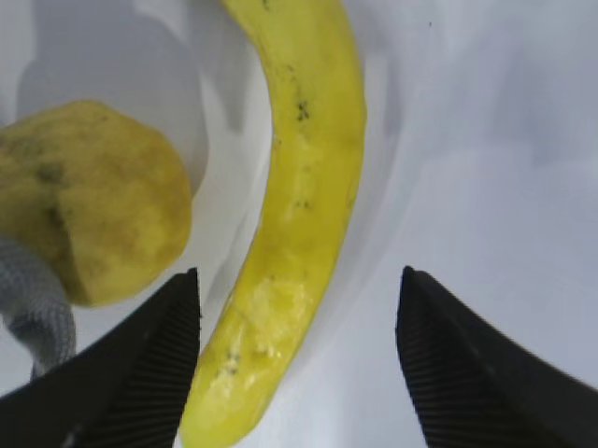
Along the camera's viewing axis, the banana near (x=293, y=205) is 16 cm out.
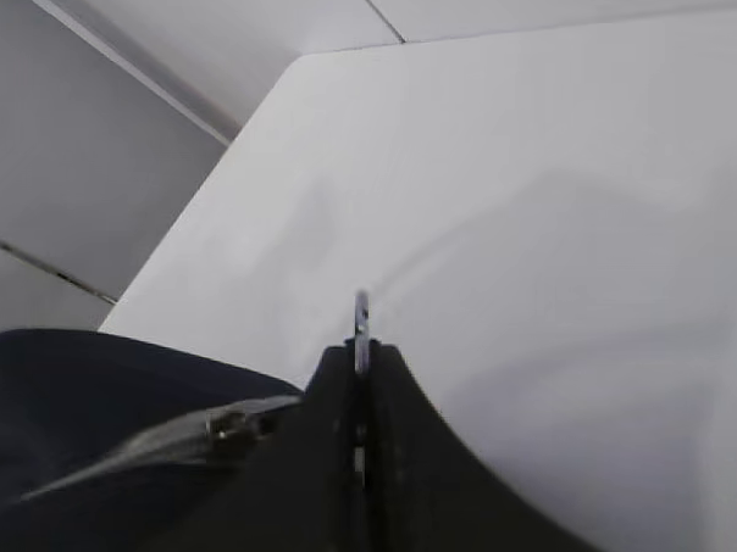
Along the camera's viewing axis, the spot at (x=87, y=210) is 101 cm out.
